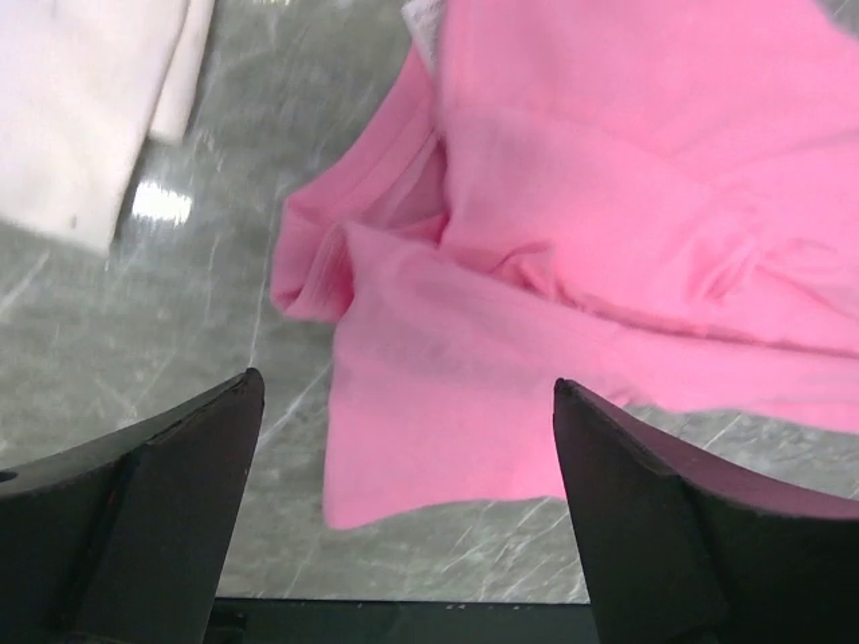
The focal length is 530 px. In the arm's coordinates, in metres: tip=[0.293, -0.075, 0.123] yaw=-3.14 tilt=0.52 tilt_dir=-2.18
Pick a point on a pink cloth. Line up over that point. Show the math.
Pink cloth: pixel (612, 200)
Where the gripper would land: (345, 270)
Error right in the picture ≈ 0.141 m
Error up in the picture ≈ 0.021 m
Picture right, in the arm's axes = (cos(yaw), sin(yaw)) = (cos(-3.14), sin(-3.14)) = (-1.000, -0.002)
Picture up, in the arm's axes = (-sin(yaw), cos(yaw)) = (0.002, -1.000)
Move = error right × picture right + error up × picture up = 0.141 × (-1.000, -0.002) + 0.021 × (0.002, -1.000) = (-0.141, -0.021) m
Goal = tip + move = (0.293, -0.075) + (-0.141, -0.021) = (0.152, -0.096) m
Distance to move = √((-0.141)² + (-0.021)²) = 0.143 m
Lined up already (within 0.02 m)? 0.143 ≥ 0.02, so no
